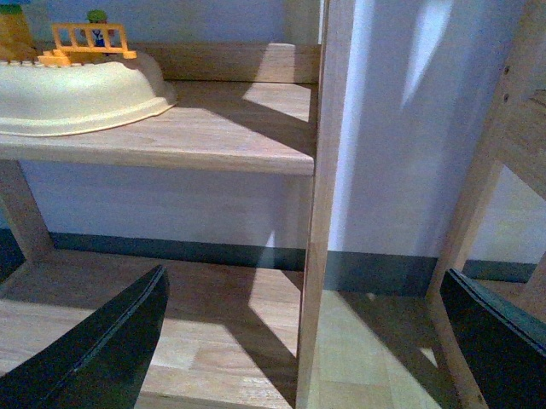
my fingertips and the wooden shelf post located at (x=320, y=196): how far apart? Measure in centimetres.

19.1 cm

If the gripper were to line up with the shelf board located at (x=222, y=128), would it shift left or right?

Left

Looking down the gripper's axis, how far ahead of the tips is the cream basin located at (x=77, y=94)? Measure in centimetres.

23.8 cm

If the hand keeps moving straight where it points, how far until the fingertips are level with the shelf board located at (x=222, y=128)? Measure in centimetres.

25.4 cm

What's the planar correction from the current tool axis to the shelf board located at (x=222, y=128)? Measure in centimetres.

5.8 cm left, then 2.9 cm down

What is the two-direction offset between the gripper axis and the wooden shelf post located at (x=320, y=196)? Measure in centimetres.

3.2 cm right, then 6.5 cm down

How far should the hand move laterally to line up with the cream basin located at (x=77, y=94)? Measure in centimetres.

18.4 cm left

